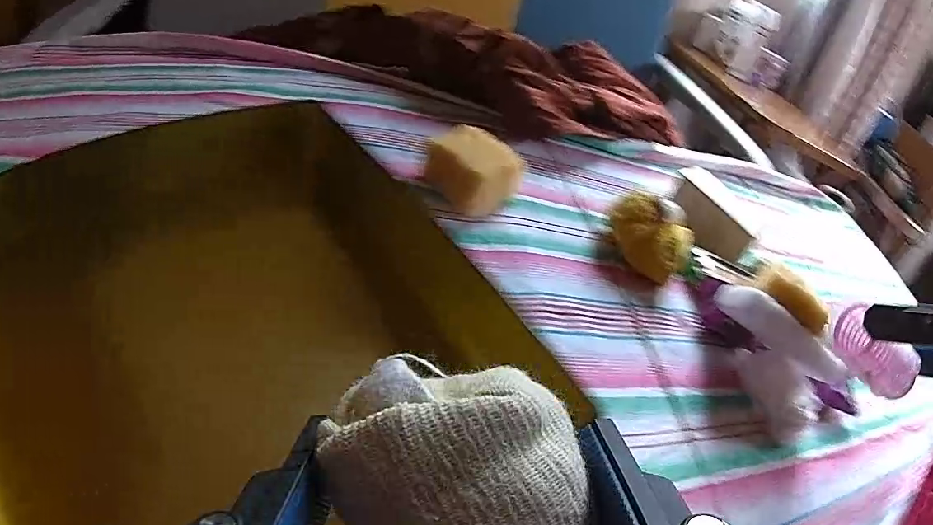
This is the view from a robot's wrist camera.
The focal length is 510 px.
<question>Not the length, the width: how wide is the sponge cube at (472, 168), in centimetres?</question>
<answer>That'd be about 7.0 cm.</answer>
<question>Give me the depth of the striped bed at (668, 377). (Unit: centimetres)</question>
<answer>Somewhere near 30.6 cm.</answer>
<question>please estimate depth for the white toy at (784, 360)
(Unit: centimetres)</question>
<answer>Somewhere near 30.1 cm.</answer>
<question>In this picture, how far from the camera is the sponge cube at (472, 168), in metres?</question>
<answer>Close to 0.342 m.</answer>
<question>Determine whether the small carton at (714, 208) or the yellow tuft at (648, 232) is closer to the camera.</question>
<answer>It looks like the yellow tuft is nearer.</answer>
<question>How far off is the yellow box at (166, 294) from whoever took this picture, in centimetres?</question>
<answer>24.3 cm from the camera.</answer>
